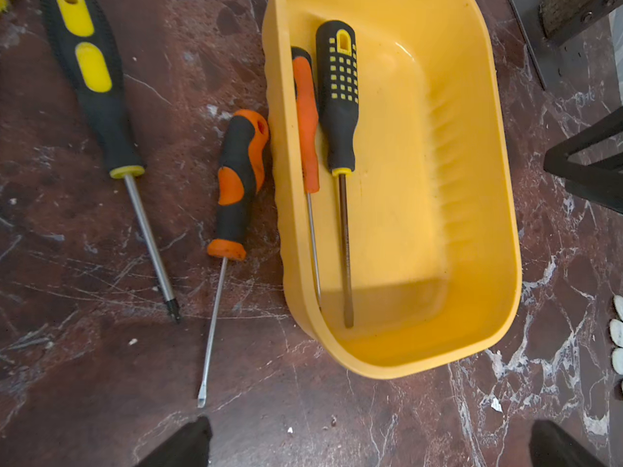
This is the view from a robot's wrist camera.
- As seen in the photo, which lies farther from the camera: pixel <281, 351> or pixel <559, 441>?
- pixel <281, 351>
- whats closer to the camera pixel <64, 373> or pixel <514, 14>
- pixel <64, 373>
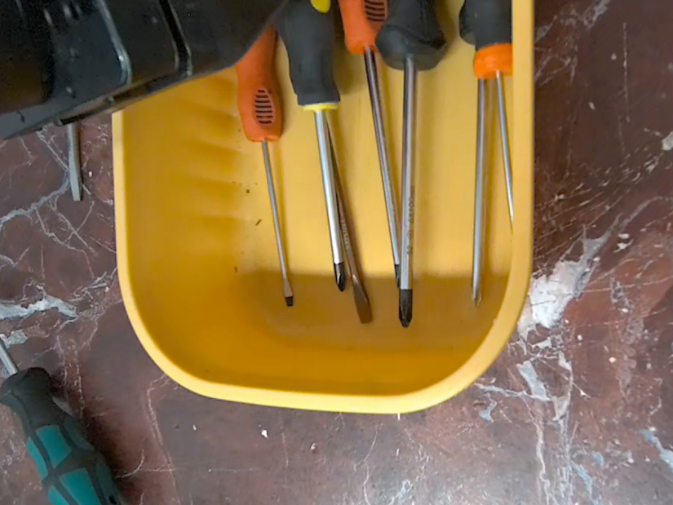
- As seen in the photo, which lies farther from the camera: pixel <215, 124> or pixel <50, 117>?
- pixel <215, 124>
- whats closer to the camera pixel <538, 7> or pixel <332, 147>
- pixel <538, 7>
